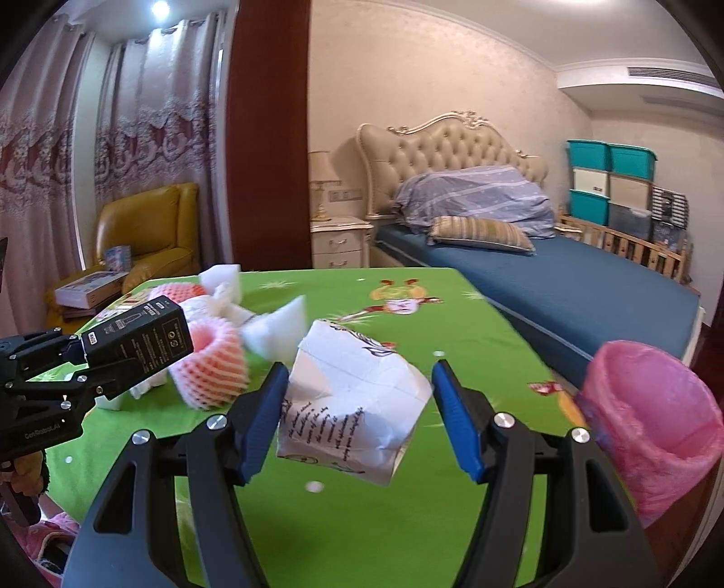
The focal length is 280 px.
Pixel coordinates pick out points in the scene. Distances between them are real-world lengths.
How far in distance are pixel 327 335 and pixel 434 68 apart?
2683mm

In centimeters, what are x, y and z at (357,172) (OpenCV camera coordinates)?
(-3.1, -94.9, 195.5)

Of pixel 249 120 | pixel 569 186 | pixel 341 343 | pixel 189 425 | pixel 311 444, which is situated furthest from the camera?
pixel 569 186

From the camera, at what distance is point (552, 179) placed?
7.994 feet

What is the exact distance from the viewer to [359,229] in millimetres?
1771

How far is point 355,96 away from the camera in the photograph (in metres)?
1.74

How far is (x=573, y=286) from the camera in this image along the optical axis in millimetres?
842

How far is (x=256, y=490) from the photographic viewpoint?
0.16m

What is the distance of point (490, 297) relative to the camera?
3.081 ft

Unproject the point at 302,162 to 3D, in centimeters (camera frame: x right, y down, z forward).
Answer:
(-18.5, -42.6, 79.1)

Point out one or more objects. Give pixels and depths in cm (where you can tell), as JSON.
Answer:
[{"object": "yellow armchair", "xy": [145, 235], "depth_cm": 130.5}, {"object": "blue bed", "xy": [543, 281], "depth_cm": 88.7}, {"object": "crumpled white paper bag", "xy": [353, 402], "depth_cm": 9.9}, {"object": "pink bag", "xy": [652, 420]}]

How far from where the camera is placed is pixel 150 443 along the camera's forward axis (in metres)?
0.06

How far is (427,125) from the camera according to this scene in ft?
6.20

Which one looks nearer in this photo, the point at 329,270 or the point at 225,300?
the point at 225,300

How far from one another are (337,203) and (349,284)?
1.65 m

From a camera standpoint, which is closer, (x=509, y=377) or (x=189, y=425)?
(x=189, y=425)

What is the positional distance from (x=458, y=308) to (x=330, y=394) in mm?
363

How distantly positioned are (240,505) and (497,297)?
961 mm
